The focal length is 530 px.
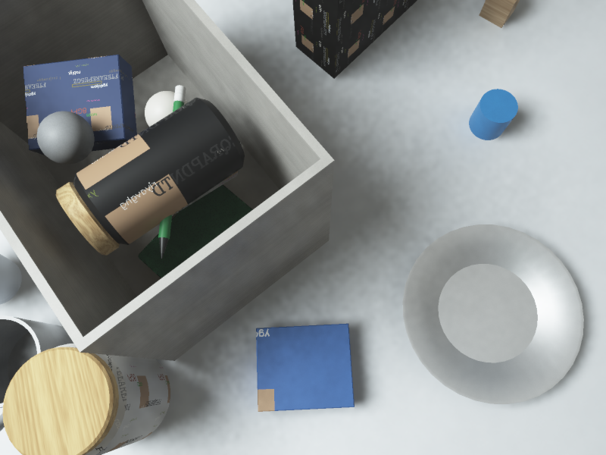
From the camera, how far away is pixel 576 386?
51.8cm

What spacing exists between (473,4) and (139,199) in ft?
1.553

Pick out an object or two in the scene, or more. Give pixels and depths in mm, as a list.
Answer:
- cylinder (493, 114): 551 mm
- jar (151, 176): 398 mm
- plate (493, 314): 535 mm
- box (83, 95): 457 mm

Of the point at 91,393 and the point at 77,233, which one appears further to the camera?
the point at 77,233

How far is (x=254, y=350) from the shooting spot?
0.536m

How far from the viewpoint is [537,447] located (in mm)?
504

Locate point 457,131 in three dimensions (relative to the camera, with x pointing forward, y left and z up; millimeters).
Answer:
(593, -173, 107)

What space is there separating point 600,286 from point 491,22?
1.064ft

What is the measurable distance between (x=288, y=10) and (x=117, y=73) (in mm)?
267

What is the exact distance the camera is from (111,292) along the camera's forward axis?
46.8cm

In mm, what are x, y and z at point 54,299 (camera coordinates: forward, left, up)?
(333, 156, -45)

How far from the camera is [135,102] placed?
611 millimetres

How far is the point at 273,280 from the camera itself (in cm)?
54.0

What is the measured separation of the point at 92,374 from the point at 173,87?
35.1 cm

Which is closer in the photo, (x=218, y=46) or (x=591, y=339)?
(x=218, y=46)

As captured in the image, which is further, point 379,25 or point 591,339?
point 379,25

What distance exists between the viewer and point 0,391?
1.652ft

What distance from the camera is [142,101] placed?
61.1 centimetres
